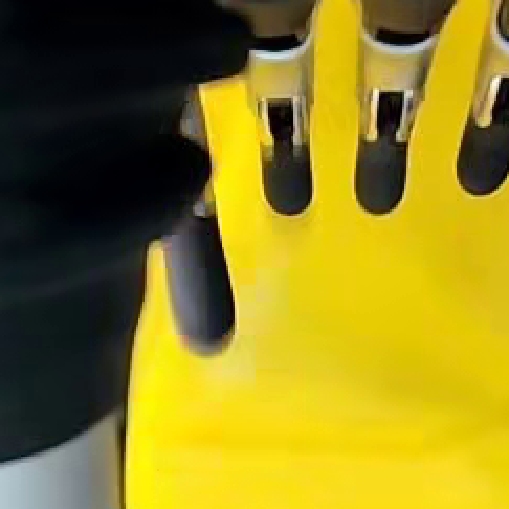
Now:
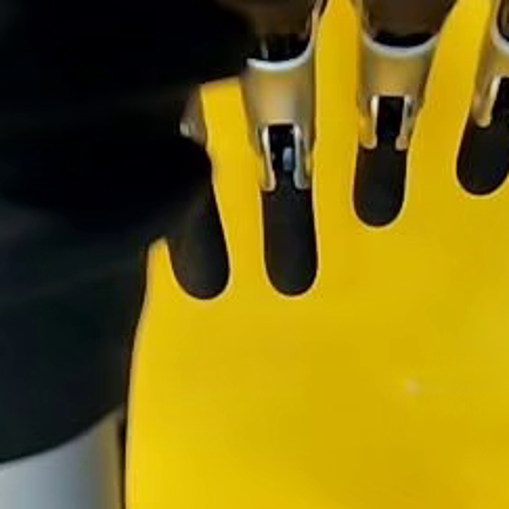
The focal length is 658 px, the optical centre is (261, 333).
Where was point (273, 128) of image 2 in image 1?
on the gripper
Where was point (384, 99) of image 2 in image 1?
on the gripper
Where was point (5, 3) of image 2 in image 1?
on the gripper
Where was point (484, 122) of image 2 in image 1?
on the gripper
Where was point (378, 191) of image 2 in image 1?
on the gripper
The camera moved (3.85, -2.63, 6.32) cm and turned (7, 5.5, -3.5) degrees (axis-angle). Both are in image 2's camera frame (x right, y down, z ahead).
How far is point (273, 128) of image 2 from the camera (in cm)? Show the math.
In image 1: it moves with the camera, so can't triangulate
Estimated depth ≈ 14.1 cm
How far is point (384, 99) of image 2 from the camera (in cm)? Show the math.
In image 1: it moves with the camera, so can't triangulate
Estimated depth ≈ 13.9 cm
